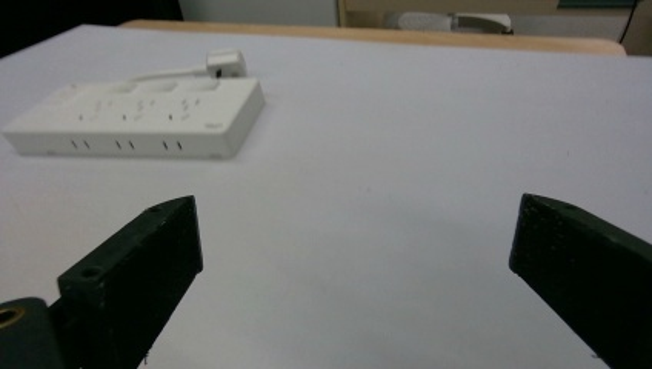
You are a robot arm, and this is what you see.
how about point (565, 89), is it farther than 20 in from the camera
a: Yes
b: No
b
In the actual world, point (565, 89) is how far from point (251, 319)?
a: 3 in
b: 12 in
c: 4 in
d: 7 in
b
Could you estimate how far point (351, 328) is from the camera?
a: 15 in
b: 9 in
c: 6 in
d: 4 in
c
